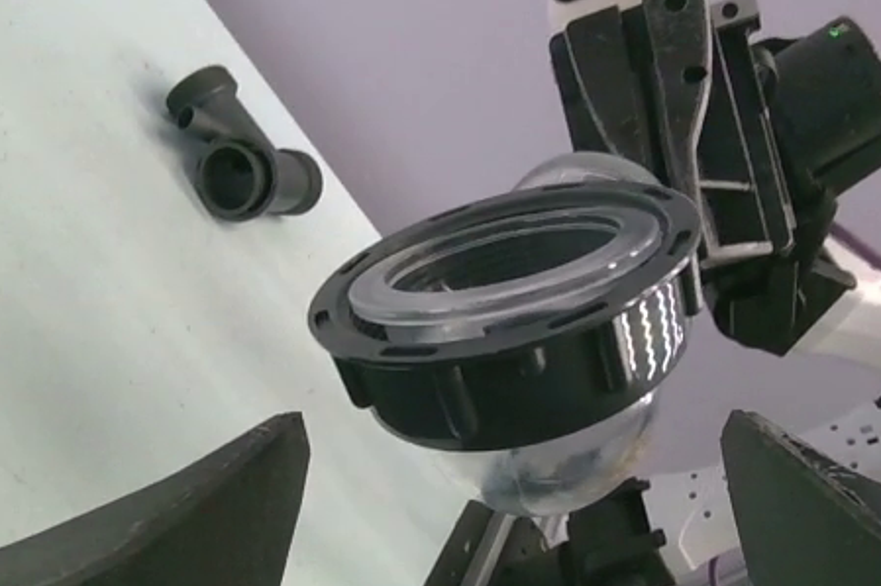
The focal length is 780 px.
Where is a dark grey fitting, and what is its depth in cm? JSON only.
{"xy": [250, 177], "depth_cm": 60.4}
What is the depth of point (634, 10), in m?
0.27
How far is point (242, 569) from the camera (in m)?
0.12
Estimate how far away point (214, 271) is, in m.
0.57
